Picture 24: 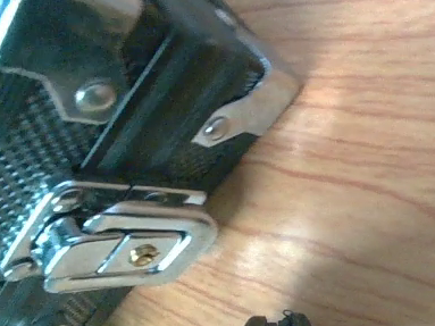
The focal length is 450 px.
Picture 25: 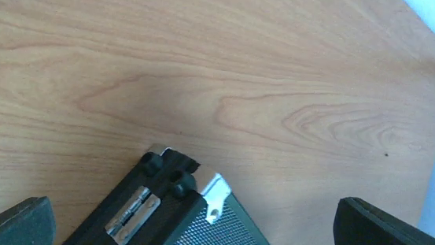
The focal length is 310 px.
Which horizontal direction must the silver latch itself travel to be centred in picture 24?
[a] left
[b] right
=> b
